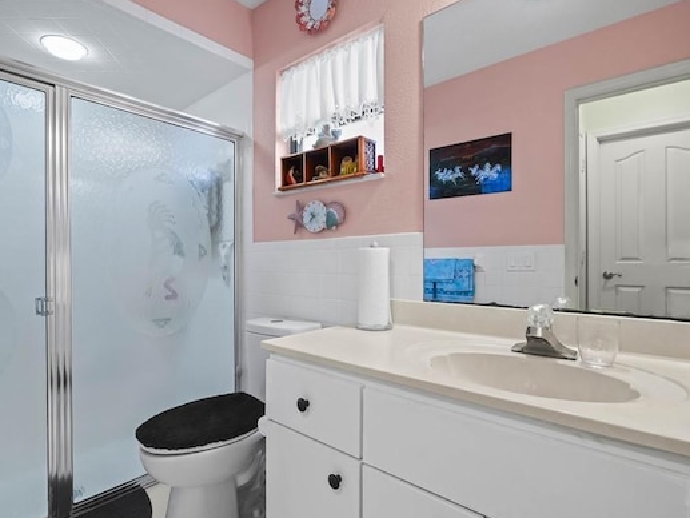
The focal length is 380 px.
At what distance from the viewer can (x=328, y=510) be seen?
3.12 feet

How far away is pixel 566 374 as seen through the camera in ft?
3.15

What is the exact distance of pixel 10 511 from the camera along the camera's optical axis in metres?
1.31

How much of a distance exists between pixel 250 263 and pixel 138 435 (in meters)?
1.06

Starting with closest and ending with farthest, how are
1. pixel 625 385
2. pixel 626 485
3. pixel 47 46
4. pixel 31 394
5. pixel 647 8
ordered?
pixel 626 485 → pixel 625 385 → pixel 647 8 → pixel 31 394 → pixel 47 46

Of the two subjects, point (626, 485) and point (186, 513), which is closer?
point (626, 485)

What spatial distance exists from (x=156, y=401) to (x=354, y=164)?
4.82ft

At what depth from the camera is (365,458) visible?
0.89m

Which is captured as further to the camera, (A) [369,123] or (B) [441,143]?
(A) [369,123]

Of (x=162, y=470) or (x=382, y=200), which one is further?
(x=382, y=200)

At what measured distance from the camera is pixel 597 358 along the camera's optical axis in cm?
94

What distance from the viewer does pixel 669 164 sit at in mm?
1044

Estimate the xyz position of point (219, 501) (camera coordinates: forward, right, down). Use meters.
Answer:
(1.30, -0.46, 0.88)

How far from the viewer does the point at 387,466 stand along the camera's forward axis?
2.77 ft

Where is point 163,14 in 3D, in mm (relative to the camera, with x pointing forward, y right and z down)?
(1765, -853, -1139)

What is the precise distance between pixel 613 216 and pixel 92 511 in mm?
2190

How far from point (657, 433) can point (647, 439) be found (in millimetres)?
15

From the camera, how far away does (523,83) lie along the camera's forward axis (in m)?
1.27

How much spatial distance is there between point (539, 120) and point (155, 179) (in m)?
1.61

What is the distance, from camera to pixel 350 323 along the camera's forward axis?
164 cm

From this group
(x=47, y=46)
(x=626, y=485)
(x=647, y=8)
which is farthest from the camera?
(x=47, y=46)

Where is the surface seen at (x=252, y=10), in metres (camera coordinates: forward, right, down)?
(2.12, -0.52, -1.36)

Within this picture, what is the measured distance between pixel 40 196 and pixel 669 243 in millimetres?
2069
